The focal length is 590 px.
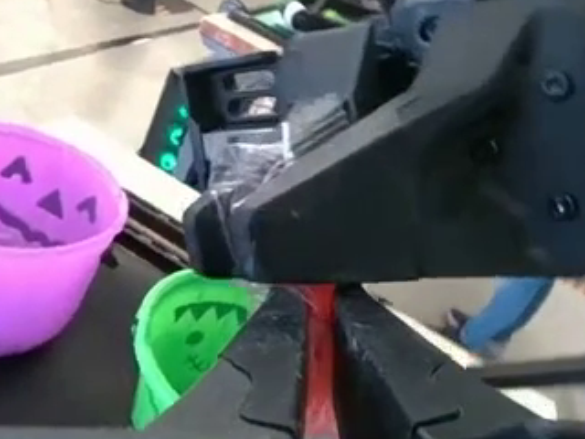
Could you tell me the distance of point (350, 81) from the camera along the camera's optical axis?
141 mm

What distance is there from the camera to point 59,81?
281.6 centimetres

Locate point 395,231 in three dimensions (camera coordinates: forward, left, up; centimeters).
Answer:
(10.9, -1.9, -0.2)

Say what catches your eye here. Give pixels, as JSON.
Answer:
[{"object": "red candy", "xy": [313, 386]}]

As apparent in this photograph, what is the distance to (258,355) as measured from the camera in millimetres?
75

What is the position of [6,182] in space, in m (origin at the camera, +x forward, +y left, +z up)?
(0.524, 0.261, 0.034)

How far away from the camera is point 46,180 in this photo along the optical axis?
532 mm

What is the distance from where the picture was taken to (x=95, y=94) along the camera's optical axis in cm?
286.4

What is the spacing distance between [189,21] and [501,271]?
4629mm

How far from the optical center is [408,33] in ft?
0.506

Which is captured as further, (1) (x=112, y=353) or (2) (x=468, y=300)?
(2) (x=468, y=300)

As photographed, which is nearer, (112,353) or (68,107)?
(112,353)

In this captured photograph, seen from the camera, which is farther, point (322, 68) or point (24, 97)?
point (24, 97)

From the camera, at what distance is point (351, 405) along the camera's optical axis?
0.085 meters

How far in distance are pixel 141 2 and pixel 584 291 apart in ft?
11.490

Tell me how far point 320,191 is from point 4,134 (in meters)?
0.483

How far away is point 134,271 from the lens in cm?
62.2

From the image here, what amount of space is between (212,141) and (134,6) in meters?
4.412
